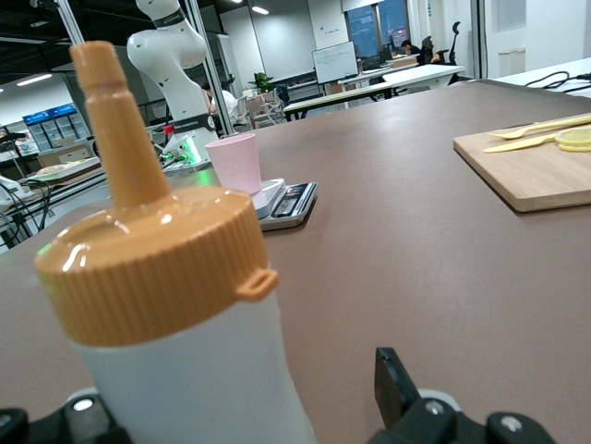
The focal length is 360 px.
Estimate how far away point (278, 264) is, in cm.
39.4
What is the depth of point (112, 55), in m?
0.087
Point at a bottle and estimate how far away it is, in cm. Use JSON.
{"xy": [193, 370], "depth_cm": 8.6}
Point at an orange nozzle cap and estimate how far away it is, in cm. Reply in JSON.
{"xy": [152, 250], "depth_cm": 7.7}
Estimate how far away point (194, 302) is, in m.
0.081
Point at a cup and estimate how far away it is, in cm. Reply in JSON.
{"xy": [235, 162], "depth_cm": 50.9}
